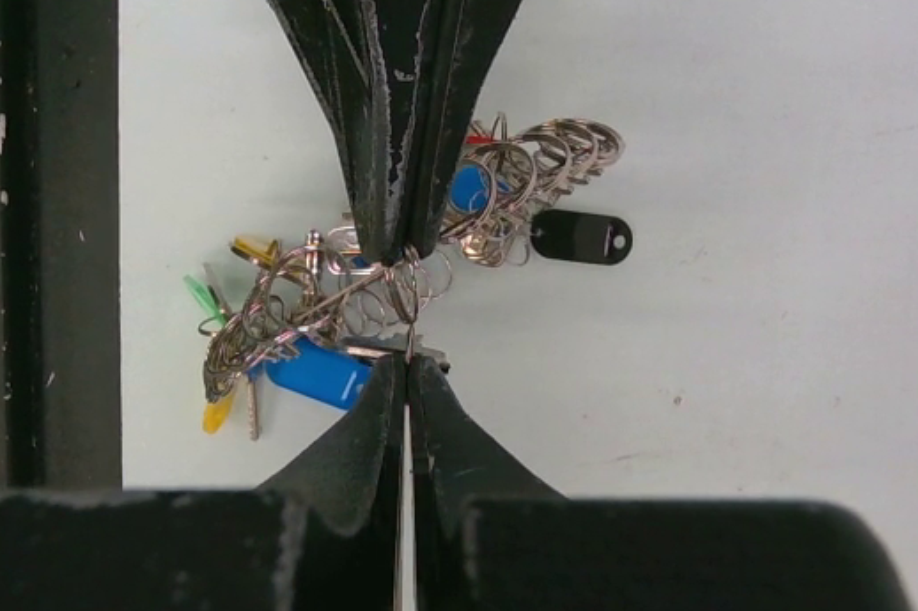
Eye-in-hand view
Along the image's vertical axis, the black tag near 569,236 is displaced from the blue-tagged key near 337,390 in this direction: up.
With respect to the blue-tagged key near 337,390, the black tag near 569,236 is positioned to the right in the frame.
